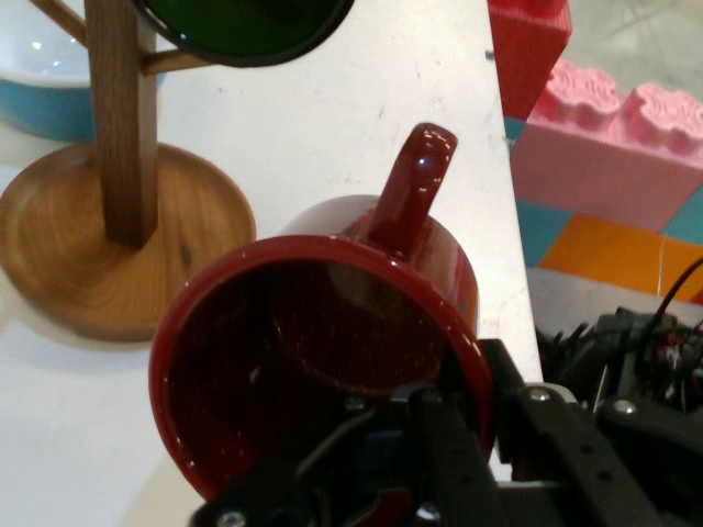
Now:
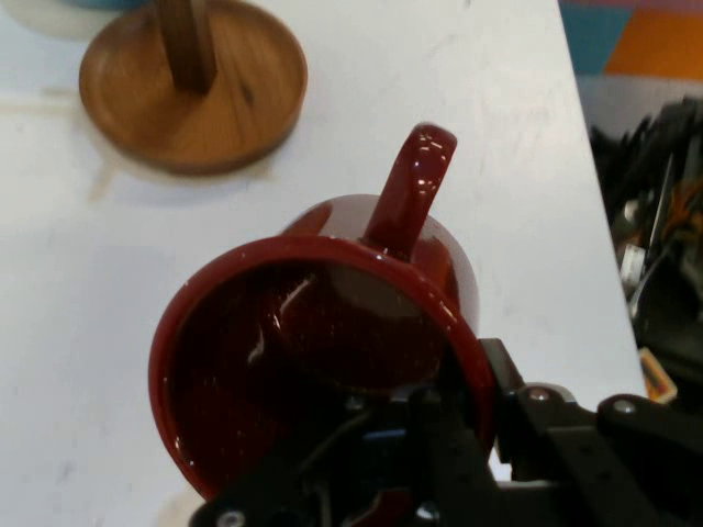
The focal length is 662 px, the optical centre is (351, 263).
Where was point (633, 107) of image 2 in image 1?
[565, 305]
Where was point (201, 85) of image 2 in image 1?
[136, 236]
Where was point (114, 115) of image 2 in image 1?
[27, 258]
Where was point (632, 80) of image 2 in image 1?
[565, 278]
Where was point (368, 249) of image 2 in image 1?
moved
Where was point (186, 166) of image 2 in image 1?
[97, 327]
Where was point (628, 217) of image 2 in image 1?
hidden
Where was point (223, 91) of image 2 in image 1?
[159, 248]
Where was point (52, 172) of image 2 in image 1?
out of view
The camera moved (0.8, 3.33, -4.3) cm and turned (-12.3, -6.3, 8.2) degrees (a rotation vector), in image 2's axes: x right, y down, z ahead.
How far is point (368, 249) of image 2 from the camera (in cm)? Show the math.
Same point in image 1: it moved, so can't triangulate
Depth ≈ 15.2 cm
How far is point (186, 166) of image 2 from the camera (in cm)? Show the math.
Same point in image 1: (97, 327)
Lens distortion: small
With the camera's turn undone = (97, 327) rotated by (12.3, 6.3, -8.2) degrees = (179, 214)
Shift in y = 214 − 166 = 48 px
Pixels from centre = 214 − 263 = -49 px
Depth = (focal length × move down − pixels from centre × move ahead) ÷ shift = (662 × 3.33 − (-49) × (-4.3)) ÷ 48 = (2204.46 − 210.7) ÷ 48 = 1993.76 ÷ 48 = 41.5 cm
